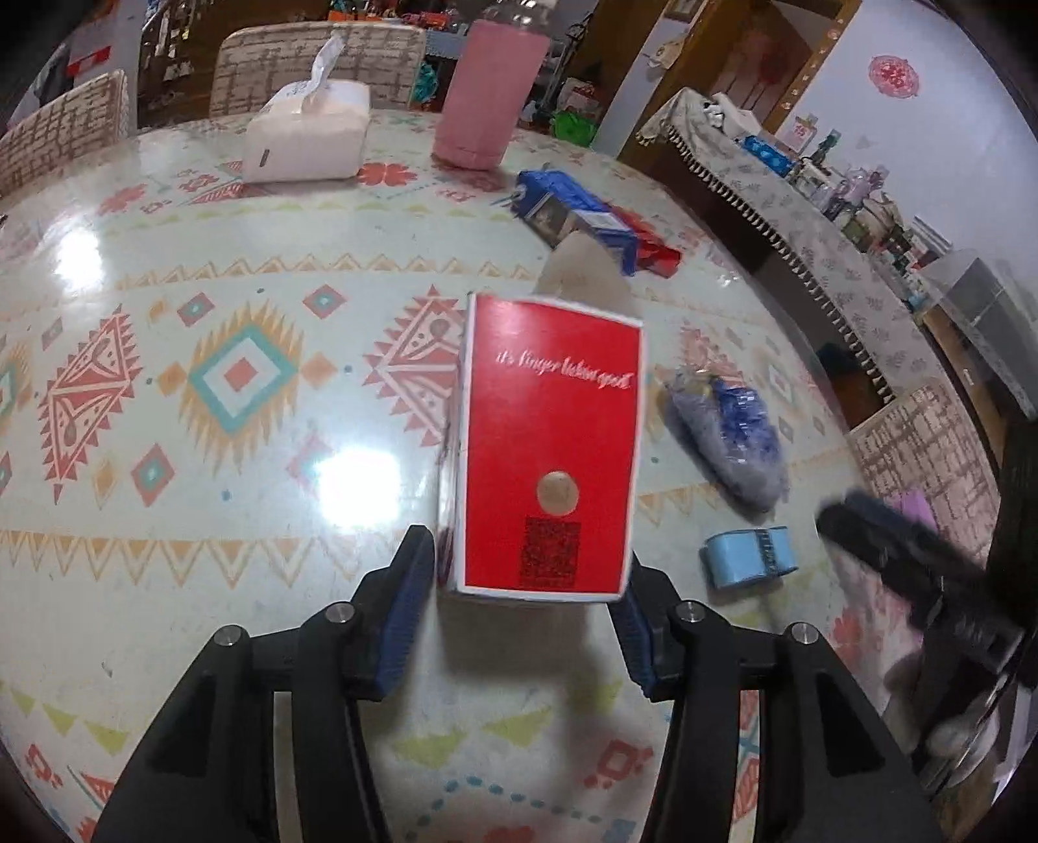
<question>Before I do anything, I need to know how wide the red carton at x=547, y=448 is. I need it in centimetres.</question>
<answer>Roughly 4.0 centimetres.</answer>
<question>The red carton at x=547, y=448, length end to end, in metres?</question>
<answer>Roughly 0.066 metres.</answer>
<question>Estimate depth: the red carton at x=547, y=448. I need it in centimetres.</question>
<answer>Roughly 8.1 centimetres.</answer>
